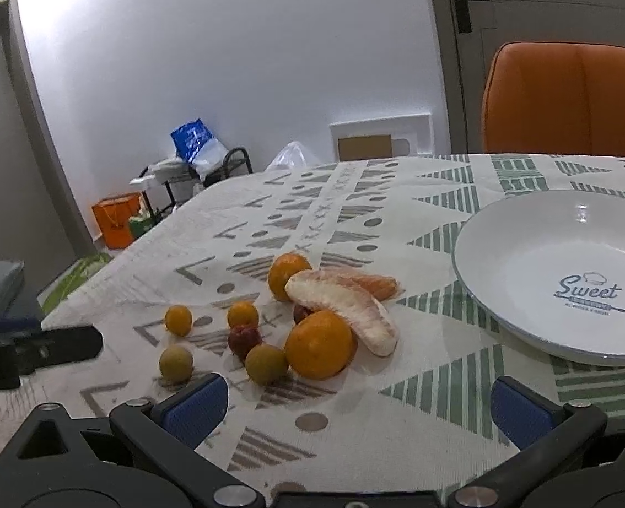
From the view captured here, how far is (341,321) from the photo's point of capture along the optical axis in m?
0.250

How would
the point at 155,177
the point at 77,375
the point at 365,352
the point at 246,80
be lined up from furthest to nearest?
the point at 155,177
the point at 246,80
the point at 77,375
the point at 365,352

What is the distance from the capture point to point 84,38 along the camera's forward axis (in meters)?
2.025

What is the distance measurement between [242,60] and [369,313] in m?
1.886

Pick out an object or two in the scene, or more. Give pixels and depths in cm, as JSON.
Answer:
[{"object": "white bowl", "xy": [590, 335], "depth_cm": 21.5}, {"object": "red plum", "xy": [244, 338], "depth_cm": 28.3}]

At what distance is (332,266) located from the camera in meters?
0.360

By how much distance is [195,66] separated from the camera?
6.318 ft

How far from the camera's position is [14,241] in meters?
2.173

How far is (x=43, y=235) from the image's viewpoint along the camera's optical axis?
240.4 centimetres

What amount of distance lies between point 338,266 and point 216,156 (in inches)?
70.20

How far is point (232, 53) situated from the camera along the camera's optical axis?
1.829m

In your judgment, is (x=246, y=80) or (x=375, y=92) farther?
(x=246, y=80)

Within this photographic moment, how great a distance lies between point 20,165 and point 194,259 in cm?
262.2

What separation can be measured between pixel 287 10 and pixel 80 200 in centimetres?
192.6

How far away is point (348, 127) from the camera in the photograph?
1799mm

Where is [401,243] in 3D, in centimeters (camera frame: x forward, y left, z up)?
(36.9, -8.1, 1.0)

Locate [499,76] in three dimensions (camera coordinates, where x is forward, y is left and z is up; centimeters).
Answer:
(66.4, -33.9, 34.1)

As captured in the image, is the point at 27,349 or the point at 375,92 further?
the point at 375,92
